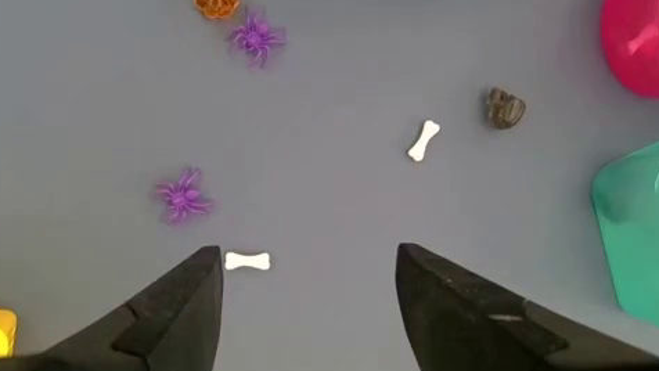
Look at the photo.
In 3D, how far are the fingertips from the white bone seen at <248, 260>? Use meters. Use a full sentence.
The Euclidean distance from the gripper fingertips to the white bone seen at <248, 260> is 0.143 m.
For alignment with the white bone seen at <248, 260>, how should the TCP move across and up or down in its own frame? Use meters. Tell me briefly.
It's 0.021 m left and 0.066 m down.
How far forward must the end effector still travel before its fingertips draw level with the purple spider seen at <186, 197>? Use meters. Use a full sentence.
Only counting the approach direction, the purple spider seen at <186, 197> is forward of the fingertip plane by 0.130 m.
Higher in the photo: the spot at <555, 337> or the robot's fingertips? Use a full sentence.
The robot's fingertips are higher in the photo.
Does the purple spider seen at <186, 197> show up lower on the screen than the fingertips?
No.
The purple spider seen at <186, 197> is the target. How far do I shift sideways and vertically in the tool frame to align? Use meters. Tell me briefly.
Shift 0.054 m left and 0.030 m down.
